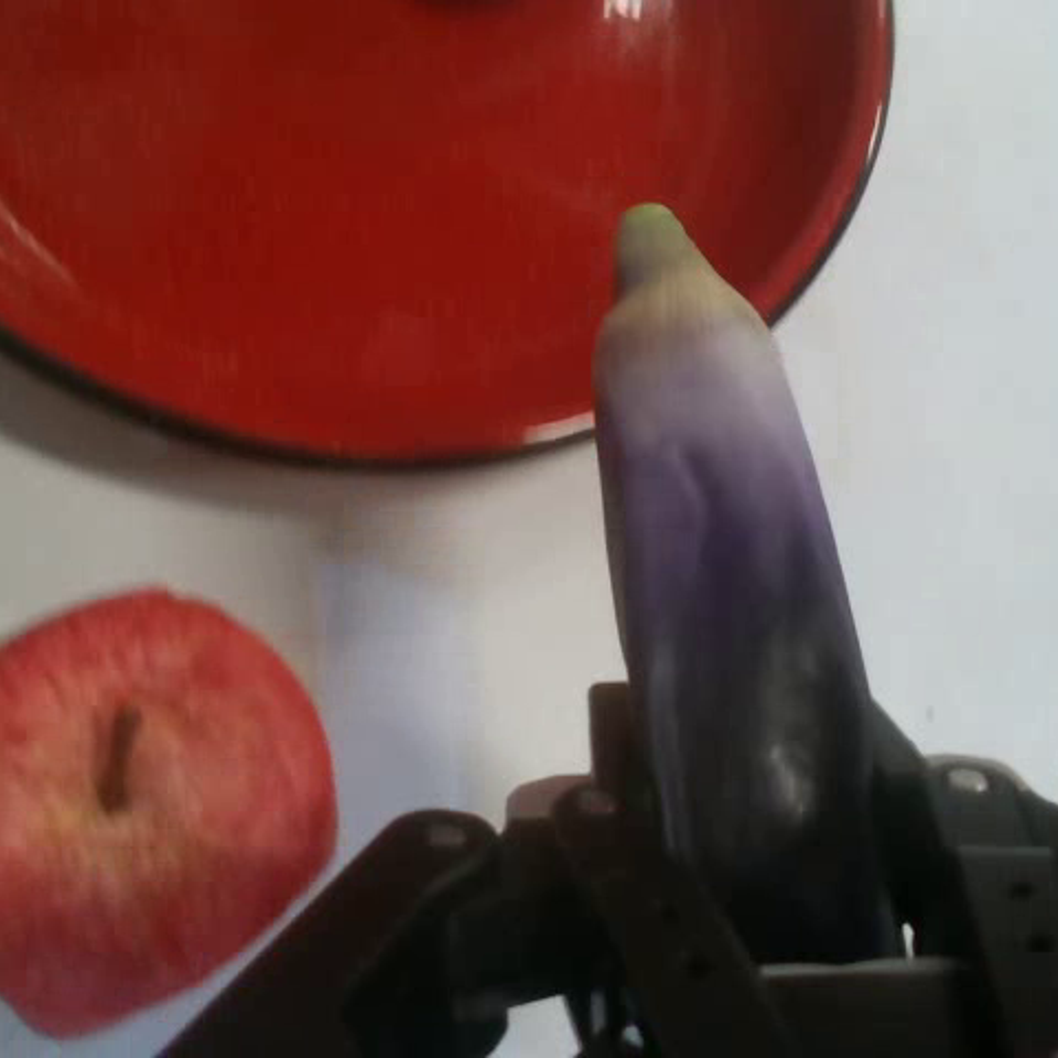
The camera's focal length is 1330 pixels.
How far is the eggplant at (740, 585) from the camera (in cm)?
15.2
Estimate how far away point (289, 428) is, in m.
0.255
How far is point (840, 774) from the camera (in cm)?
14.3
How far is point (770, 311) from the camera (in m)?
0.293
